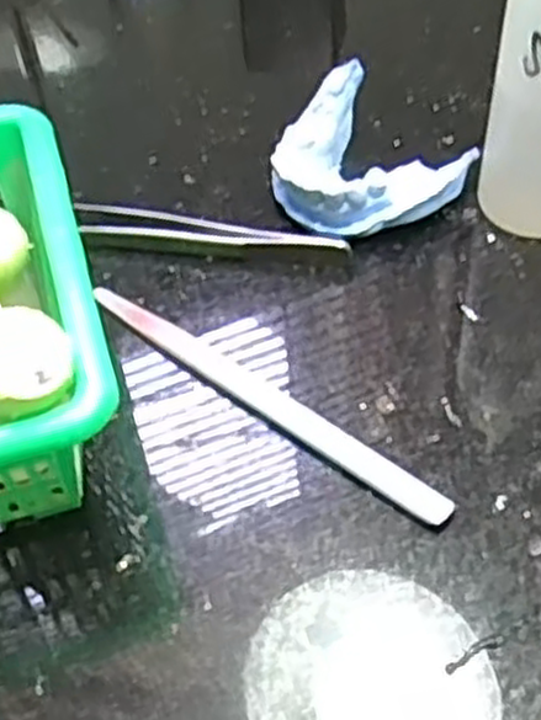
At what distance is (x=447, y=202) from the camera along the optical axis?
1.059ft

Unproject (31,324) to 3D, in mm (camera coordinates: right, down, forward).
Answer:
(-55, -8, 216)

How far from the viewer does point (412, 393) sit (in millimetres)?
280

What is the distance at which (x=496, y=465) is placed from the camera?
26.2 centimetres

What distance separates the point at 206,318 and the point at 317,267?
0.136 ft

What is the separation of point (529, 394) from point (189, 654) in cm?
12.4

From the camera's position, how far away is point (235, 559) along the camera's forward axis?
0.816 ft

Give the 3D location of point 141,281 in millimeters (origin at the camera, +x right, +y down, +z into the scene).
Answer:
(-44, -27, 319)

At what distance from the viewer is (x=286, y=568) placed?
24.6cm

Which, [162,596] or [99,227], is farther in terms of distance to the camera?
[99,227]

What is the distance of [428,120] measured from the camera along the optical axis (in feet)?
1.197

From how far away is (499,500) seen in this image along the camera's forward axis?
0.255 metres

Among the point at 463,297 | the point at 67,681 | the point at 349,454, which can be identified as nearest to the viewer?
the point at 67,681

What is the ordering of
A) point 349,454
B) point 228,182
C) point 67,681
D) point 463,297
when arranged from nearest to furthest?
point 67,681 < point 349,454 < point 463,297 < point 228,182

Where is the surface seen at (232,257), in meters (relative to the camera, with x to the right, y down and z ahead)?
(-0.013, -0.035, 0.321)

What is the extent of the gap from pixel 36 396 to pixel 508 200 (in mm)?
179

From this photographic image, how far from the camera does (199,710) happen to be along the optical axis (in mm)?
223

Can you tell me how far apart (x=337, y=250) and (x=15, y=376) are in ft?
0.450

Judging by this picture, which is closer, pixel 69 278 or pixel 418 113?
pixel 69 278

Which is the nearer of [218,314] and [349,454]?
[349,454]

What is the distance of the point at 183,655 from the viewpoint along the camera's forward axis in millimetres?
232
